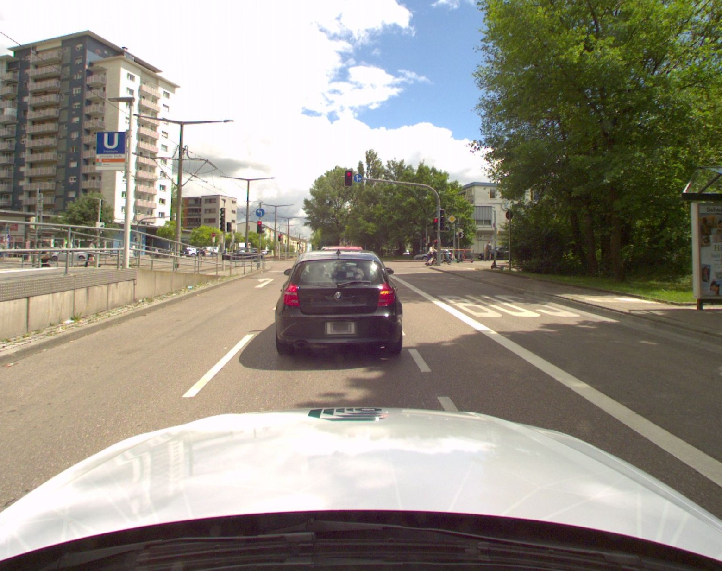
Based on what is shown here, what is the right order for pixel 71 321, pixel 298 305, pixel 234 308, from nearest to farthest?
pixel 298 305 < pixel 71 321 < pixel 234 308

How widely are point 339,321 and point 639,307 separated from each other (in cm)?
737

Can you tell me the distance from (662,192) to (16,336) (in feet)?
61.6

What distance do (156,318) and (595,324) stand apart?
850cm

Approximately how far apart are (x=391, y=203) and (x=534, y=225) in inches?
1520

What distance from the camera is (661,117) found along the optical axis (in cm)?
1551

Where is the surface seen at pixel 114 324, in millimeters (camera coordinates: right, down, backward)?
(-4697, 711, -8422)

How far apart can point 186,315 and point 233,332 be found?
237 cm

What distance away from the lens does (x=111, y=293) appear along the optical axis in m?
9.37

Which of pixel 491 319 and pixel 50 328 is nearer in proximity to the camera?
pixel 50 328

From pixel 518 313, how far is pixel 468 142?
8939 mm

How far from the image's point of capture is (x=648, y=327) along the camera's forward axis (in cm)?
832

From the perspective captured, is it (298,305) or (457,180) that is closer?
(298,305)

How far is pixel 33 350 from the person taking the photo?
20.4 ft

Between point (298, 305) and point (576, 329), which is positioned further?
point (576, 329)

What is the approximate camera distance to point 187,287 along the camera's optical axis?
14.1 metres

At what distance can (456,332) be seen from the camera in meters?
7.71

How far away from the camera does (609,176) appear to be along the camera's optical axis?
12645 millimetres

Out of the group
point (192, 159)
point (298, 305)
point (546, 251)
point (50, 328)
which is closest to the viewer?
point (298, 305)

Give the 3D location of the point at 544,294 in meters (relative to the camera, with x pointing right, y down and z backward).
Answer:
(4.95, 0.19, -12.58)

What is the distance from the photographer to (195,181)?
92.9ft

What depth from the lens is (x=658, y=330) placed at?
8084 mm

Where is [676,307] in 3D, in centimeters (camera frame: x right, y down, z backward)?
(658, 40, -985)
